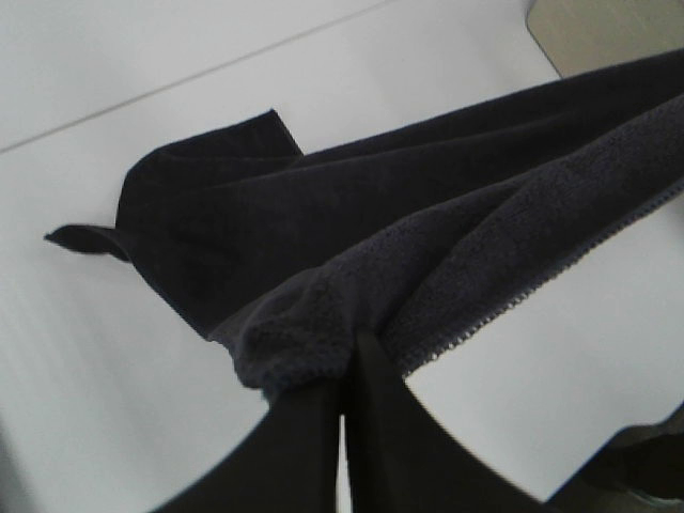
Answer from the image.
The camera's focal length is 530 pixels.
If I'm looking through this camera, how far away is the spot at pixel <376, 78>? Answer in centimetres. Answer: 63.7cm
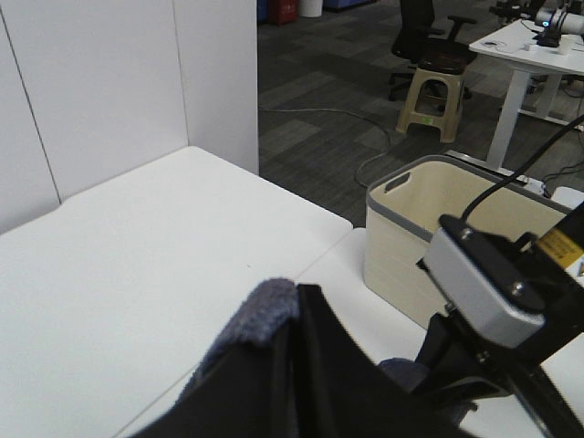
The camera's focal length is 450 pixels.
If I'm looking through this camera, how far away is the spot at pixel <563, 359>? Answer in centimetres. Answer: 77.5cm
